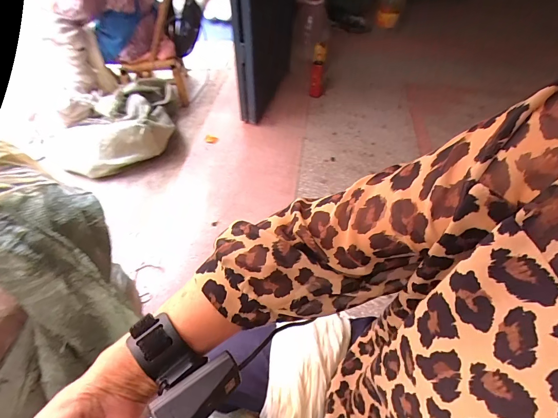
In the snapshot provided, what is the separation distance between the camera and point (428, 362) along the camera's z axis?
21.1cm

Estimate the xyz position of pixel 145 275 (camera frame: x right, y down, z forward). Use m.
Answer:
(-0.439, 0.219, 1.042)

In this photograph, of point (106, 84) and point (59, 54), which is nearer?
point (59, 54)

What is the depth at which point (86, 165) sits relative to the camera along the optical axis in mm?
1335

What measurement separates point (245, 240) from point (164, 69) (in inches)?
61.51

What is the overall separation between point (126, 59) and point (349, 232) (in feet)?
5.41

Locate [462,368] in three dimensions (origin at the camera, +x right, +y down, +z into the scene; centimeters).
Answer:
(11.0, 9.6, 19.1)

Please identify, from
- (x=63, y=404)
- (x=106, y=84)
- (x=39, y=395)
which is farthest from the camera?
(x=106, y=84)

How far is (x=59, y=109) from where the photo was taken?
1383 millimetres

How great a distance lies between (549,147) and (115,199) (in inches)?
57.51

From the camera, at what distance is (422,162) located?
22.3 centimetres

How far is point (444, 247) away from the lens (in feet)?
0.67

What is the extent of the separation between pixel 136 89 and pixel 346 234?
1519mm

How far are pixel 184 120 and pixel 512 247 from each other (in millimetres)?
1686

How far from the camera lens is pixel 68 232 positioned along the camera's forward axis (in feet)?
1.81

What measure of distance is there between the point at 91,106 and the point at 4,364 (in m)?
1.24

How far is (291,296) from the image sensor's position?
271 millimetres

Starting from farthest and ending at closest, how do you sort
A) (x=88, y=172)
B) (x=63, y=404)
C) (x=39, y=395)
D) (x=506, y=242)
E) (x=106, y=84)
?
1. (x=106, y=84)
2. (x=88, y=172)
3. (x=39, y=395)
4. (x=63, y=404)
5. (x=506, y=242)

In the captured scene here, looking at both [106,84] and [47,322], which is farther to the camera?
[106,84]

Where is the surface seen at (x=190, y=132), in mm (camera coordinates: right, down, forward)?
(-438, -382, 1573)

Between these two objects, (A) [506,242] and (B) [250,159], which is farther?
(B) [250,159]

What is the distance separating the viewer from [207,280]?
0.27m

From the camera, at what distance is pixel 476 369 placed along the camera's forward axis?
0.18 metres
